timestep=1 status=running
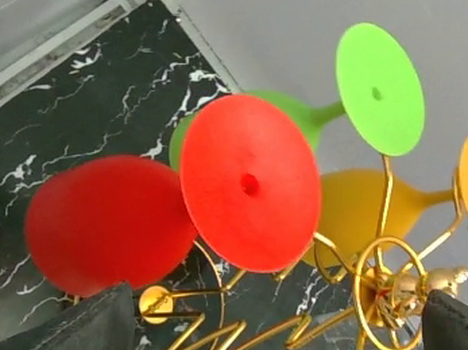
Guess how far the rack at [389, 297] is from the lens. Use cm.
Approximately 27 centimeters
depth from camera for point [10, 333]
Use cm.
Approximately 43 centimeters
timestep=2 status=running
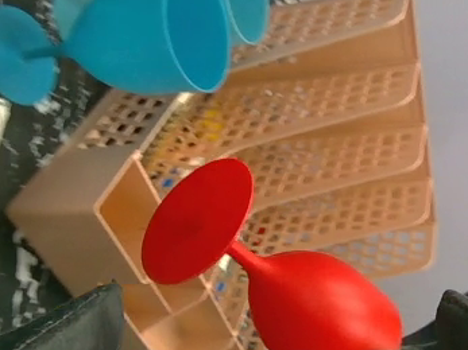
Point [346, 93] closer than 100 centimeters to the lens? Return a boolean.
True
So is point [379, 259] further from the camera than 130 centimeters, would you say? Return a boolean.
False
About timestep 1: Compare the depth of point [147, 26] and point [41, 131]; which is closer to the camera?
Point [41, 131]
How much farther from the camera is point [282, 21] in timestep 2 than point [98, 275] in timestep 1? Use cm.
24 centimeters
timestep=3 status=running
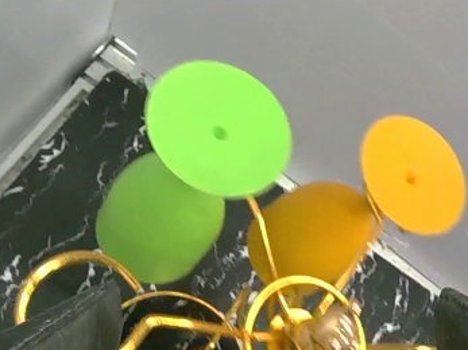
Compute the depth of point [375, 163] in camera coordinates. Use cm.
Approximately 30 centimeters
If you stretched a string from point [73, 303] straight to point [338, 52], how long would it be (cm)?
Approximately 43 centimeters
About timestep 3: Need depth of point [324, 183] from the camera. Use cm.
Approximately 40 centimeters
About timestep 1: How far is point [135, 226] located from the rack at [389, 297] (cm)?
Approximately 14 centimeters
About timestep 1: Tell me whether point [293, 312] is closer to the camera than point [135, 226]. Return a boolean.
False
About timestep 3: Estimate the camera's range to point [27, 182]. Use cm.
Approximately 53 centimeters
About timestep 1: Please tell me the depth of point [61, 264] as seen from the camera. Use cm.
Approximately 30 centimeters
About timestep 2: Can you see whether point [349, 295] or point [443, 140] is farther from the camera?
Point [443, 140]
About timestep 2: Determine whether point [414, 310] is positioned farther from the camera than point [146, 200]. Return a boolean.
True
